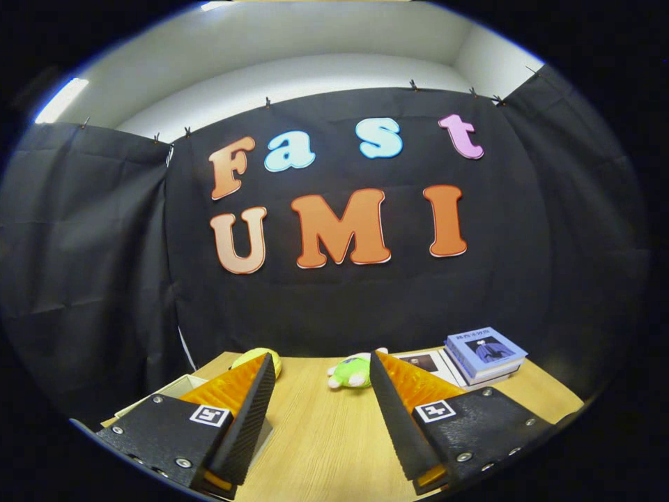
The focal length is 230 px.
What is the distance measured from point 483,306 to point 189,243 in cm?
138.9

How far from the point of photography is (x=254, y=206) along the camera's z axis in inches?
37.07

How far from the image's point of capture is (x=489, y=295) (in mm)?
756

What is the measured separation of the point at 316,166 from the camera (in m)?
0.902

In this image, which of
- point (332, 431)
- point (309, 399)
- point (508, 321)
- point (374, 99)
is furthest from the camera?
point (374, 99)

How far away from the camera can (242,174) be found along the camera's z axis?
0.966 meters

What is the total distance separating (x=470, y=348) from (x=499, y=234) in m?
0.557

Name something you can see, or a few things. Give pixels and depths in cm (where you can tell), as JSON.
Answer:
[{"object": "wooden table", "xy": [321, 446]}, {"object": "green plush toy", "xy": [350, 373], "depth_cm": 50.7}]

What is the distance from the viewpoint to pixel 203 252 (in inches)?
38.72

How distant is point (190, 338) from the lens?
958 millimetres

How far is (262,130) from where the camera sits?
96.9cm

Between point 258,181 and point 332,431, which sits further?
point 258,181

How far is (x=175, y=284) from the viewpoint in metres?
0.972

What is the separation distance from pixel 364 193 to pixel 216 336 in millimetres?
1031

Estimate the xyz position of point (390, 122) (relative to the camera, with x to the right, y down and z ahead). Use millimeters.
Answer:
(262, -668, 859)

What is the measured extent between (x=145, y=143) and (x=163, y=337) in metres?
1.311

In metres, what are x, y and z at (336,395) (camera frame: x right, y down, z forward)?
(0.014, 0.448, 0.503)

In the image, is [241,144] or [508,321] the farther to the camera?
[241,144]
